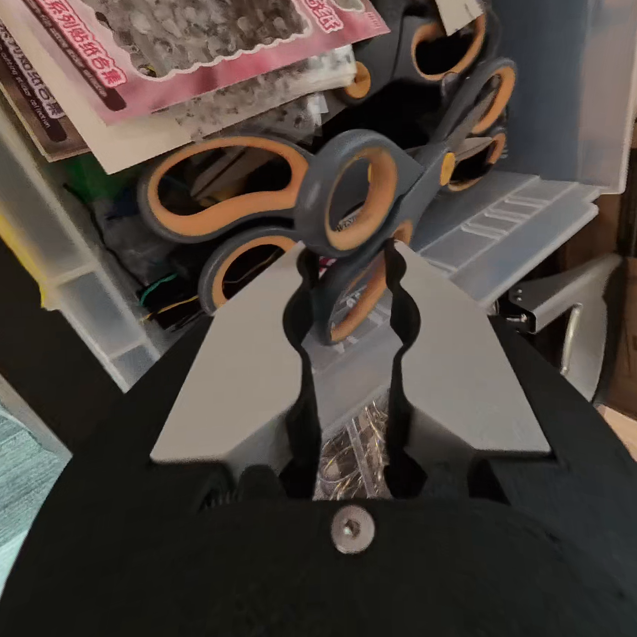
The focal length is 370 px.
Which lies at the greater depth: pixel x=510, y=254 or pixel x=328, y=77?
pixel x=510, y=254
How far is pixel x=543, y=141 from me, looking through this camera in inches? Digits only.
8.9
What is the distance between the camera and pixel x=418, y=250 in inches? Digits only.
8.2
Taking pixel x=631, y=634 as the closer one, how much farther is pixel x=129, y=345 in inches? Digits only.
4.0
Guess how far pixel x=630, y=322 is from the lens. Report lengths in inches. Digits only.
16.0
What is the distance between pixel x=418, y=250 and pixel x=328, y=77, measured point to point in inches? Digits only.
4.0
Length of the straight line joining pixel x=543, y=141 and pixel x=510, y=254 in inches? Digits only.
4.4
